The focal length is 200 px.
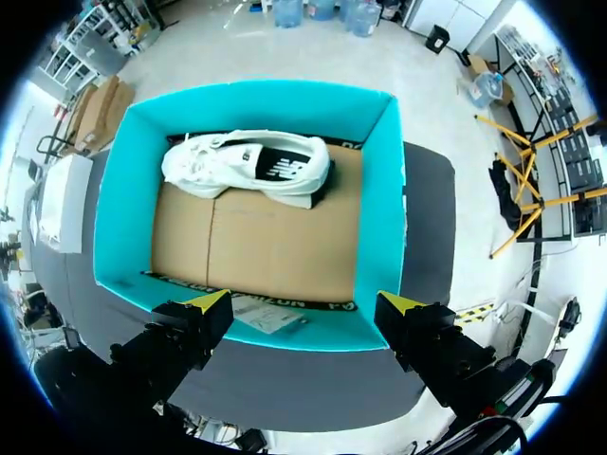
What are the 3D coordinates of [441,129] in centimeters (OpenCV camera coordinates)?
(106.5, -73.8, 117.5)

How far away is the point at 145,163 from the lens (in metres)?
0.27

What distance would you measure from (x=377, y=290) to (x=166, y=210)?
1.269 feet

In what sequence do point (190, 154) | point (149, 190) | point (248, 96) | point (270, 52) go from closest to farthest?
point (248, 96)
point (190, 154)
point (149, 190)
point (270, 52)

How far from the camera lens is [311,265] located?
0.32 m

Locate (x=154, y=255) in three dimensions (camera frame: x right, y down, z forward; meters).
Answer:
(-0.302, 0.064, 0.316)

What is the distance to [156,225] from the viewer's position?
32.1 centimetres

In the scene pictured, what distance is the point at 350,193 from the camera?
32.9 centimetres

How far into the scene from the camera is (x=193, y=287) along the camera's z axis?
0.959ft

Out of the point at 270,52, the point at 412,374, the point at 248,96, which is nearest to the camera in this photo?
the point at 248,96

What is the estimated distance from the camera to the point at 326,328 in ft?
0.68

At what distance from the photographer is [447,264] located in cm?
33.1

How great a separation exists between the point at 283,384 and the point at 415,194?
0.46 meters

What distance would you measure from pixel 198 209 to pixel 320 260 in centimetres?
23.3

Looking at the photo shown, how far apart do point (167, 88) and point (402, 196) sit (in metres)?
2.08

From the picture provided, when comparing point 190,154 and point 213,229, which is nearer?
point 190,154

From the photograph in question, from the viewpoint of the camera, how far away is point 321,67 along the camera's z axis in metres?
1.20

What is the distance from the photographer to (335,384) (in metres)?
0.31

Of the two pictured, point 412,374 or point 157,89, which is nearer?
point 412,374

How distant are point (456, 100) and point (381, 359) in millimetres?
2113

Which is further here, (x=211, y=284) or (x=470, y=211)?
(x=470, y=211)

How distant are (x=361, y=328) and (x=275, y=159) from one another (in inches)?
10.23

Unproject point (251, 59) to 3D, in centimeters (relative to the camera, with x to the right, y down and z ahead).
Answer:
(-44.3, -136.7, 120.9)
